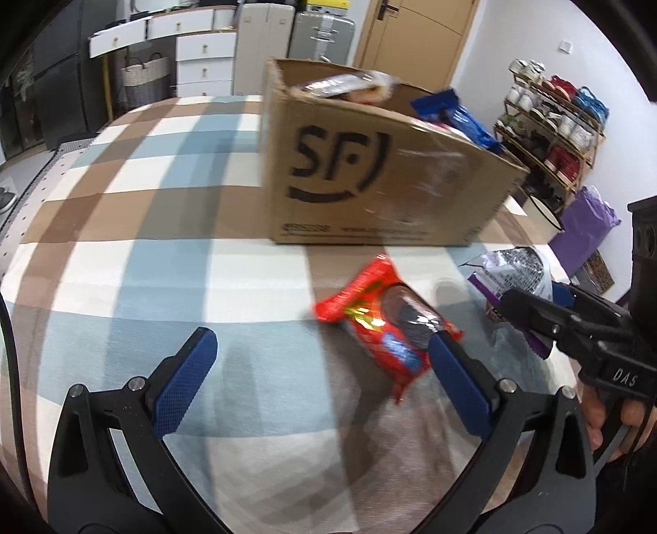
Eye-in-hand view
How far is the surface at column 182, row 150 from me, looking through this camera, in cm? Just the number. 28.8
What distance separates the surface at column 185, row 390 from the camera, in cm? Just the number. 7.4
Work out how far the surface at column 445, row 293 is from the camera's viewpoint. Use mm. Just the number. 218
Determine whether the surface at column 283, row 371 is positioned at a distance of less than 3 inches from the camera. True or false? false
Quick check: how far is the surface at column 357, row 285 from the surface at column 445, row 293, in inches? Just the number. 4.1
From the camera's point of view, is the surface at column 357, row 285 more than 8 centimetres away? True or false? true
